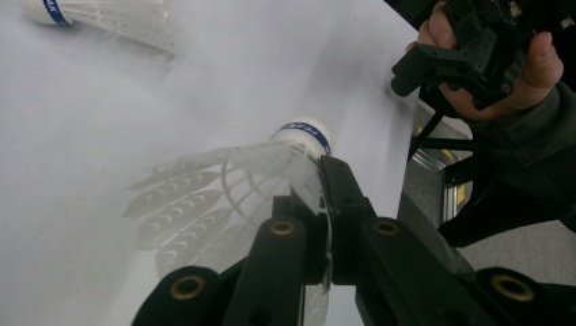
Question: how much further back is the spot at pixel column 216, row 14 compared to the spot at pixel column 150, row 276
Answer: 9.5 centimetres

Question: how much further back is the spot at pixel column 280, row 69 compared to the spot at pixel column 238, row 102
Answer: 3.3 centimetres

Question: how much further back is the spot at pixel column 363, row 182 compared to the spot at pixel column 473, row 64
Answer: 7.0 centimetres

